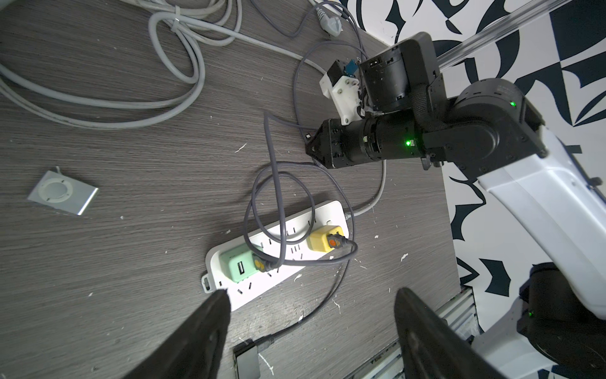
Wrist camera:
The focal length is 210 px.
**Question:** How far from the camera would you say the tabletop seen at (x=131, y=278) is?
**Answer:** about 22.9 cm

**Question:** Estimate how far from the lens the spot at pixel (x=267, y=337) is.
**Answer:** about 30.3 cm

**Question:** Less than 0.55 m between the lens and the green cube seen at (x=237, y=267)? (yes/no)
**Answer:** yes

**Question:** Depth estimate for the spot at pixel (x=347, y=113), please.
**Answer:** about 29.8 cm

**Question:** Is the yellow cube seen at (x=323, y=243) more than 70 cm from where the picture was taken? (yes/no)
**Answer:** no

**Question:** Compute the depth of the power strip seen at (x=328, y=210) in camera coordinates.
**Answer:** about 36.5 cm

